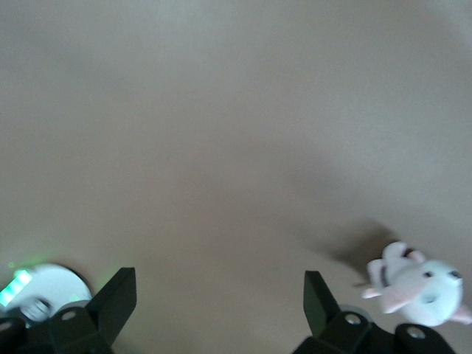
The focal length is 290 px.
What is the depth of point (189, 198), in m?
0.57
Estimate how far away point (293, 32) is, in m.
0.47
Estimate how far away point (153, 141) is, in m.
0.54
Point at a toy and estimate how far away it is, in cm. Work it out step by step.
Location: (418, 287)
Edge pixels: (407, 319), (435, 260)
Apparent span = √((435 − 407)² + (319 − 260)²) = 65 px
Actual span ≈ 11.9 cm
Distance = focal length × actual span ÷ apparent span = 290 × 11.9 ÷ 65 = 53.1 cm
